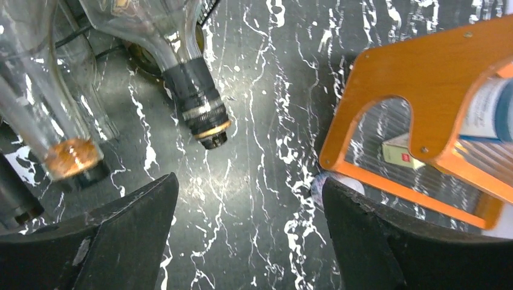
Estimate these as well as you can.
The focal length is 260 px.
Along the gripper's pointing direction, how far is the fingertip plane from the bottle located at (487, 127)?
9.0 cm.
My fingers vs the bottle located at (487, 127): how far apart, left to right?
Best guess: 22.6 cm right.
